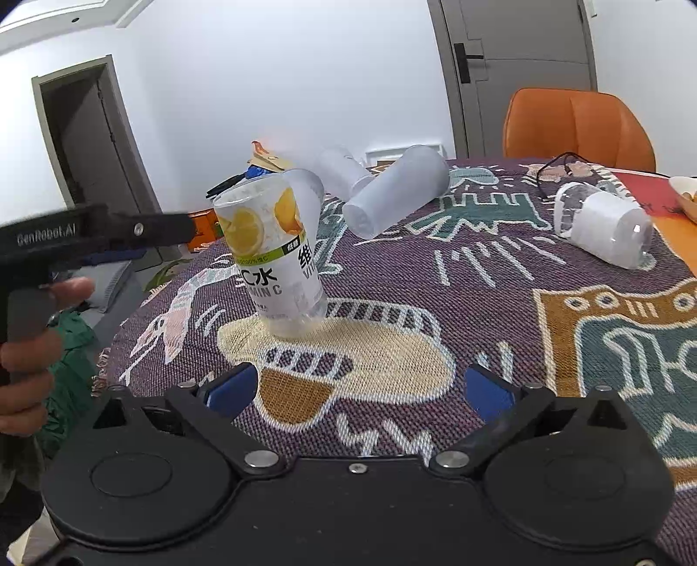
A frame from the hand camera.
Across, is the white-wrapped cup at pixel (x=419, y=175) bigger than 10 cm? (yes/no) no
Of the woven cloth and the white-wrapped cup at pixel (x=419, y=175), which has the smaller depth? woven cloth
